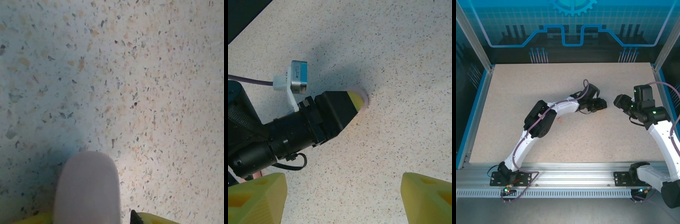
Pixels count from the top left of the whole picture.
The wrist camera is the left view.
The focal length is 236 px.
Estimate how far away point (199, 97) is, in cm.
19.4
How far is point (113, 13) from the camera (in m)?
0.11
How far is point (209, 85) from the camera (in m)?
0.21
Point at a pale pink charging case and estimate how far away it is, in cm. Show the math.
Pixel: (84, 186)
Opposite edges: (53, 216), (120, 216)
Span in pixels = 120 - 53 = 67 px
Physical span ≈ 2.0 cm
Distance from the camera = focal length × physical span / span in pixels = 236 × 2.0 / 67 = 7.0 cm
